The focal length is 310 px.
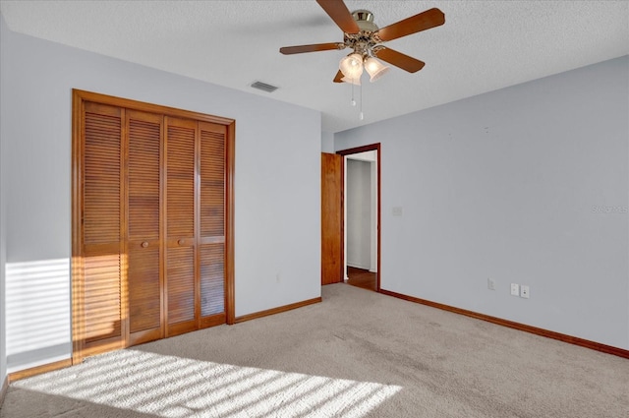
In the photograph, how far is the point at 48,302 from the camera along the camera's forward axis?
2402mm

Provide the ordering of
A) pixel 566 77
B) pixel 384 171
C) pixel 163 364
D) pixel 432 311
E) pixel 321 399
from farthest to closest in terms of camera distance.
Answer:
pixel 384 171
pixel 432 311
pixel 566 77
pixel 163 364
pixel 321 399

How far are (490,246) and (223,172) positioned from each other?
3.07 metres

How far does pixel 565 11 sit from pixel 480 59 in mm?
706

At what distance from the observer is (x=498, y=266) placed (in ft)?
11.3

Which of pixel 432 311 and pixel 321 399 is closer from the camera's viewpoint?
pixel 321 399

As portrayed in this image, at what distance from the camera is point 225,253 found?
11.1ft

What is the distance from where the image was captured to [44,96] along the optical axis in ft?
7.91

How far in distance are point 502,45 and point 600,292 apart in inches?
91.1

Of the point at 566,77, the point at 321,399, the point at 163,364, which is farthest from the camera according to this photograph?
the point at 566,77

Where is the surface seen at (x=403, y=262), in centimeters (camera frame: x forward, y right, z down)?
(438, 124, 74)

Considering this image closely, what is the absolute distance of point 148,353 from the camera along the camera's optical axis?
268cm

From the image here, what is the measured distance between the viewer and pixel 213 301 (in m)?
3.30

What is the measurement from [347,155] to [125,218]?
3.56m

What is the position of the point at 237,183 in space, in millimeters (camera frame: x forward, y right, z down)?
(3422, -839, -278)

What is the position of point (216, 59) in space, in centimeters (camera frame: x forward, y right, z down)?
(273, -85, -130)

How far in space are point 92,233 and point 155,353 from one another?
1.14 m

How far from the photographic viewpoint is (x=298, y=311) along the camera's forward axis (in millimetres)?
3826

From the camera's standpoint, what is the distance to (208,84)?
10.6 feet

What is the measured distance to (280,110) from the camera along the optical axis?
3791 millimetres

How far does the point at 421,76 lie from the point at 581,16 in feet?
4.00

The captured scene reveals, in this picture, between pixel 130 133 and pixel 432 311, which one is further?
pixel 432 311

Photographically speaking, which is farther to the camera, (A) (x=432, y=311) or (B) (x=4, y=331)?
(A) (x=432, y=311)
